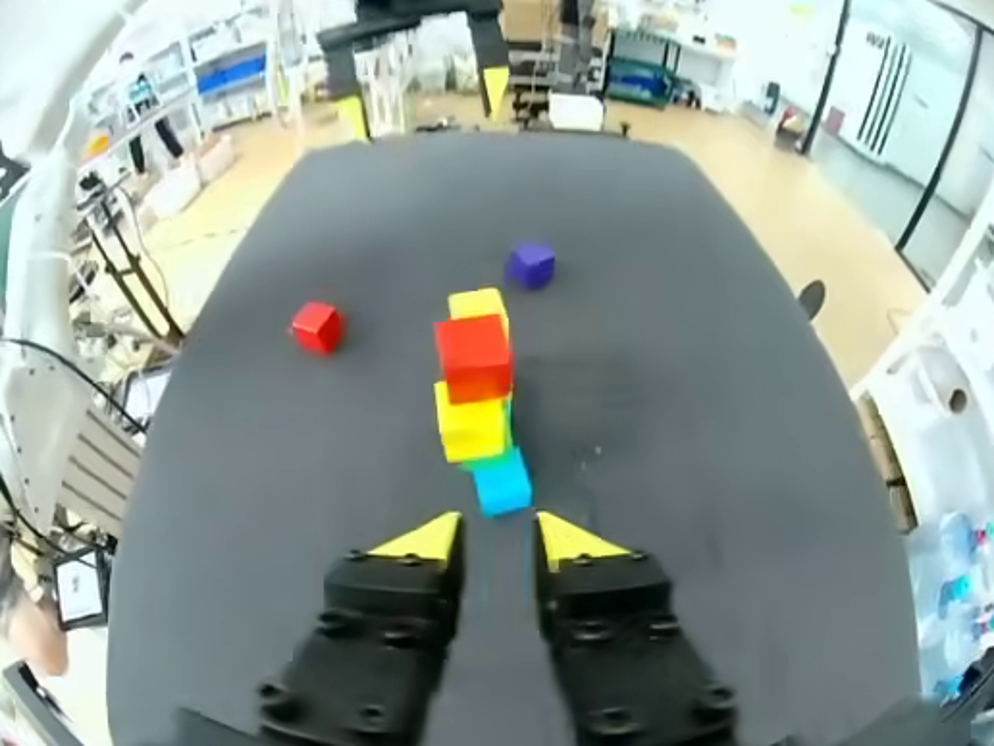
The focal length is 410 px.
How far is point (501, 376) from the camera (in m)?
0.179
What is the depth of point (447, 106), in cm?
291.5
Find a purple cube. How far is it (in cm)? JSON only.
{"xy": [532, 263], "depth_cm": 35.0}
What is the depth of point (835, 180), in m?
2.828
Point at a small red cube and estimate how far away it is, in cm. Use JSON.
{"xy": [318, 324], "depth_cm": 30.0}
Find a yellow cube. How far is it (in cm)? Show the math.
Location: (472, 430)
Opposite edges: (437, 423), (506, 415)
Apparent span = √((506 − 437)² + (423 − 415)²) = 69 px
Physical span ≈ 3.2 cm
Distance = focal length × physical span ÷ apparent span = 410 × 3.2 ÷ 69 = 19.0 cm
